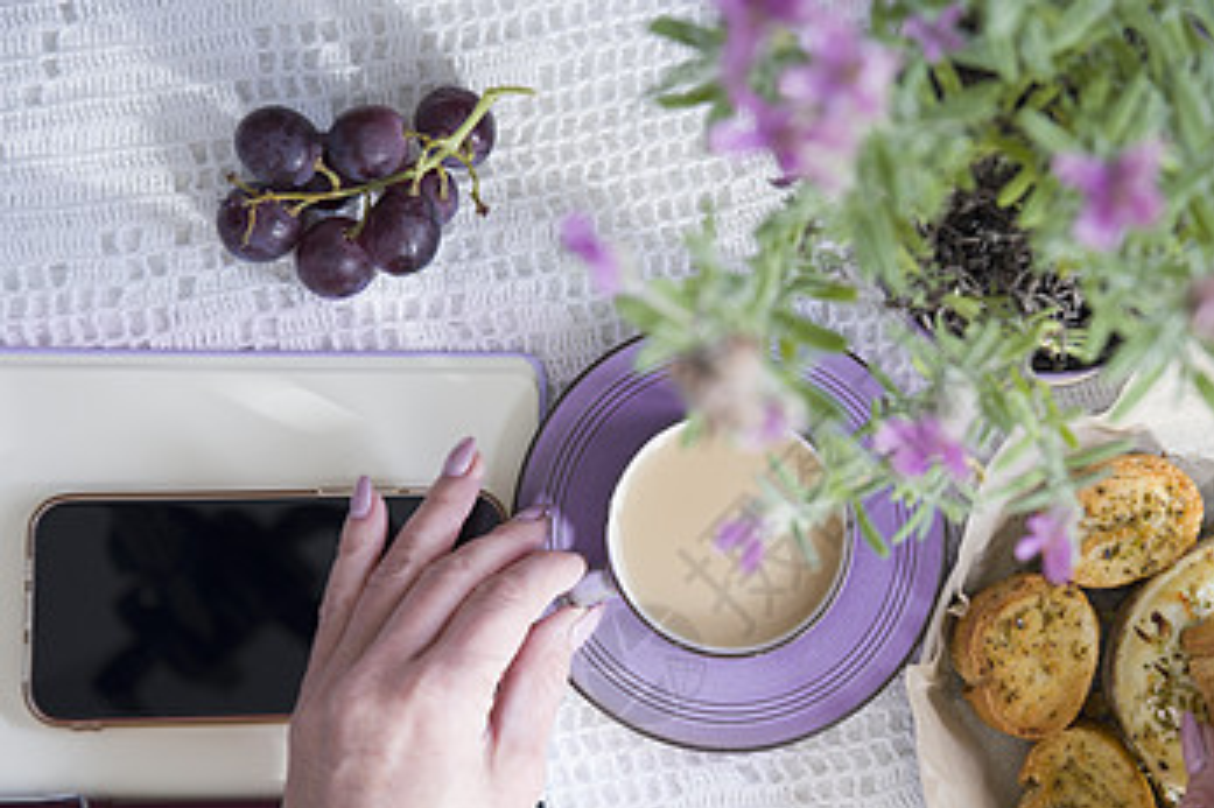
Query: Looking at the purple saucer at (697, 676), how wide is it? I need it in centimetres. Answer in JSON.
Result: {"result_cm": 13.2}
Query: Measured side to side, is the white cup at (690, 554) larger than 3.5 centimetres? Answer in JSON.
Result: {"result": true}
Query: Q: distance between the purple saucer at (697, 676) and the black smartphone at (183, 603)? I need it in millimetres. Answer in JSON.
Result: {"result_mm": 159}
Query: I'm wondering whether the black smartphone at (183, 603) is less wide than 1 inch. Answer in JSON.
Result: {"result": false}
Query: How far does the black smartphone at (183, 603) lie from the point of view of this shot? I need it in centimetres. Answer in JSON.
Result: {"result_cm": 65.6}
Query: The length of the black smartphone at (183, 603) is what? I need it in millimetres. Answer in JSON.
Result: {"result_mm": 152}
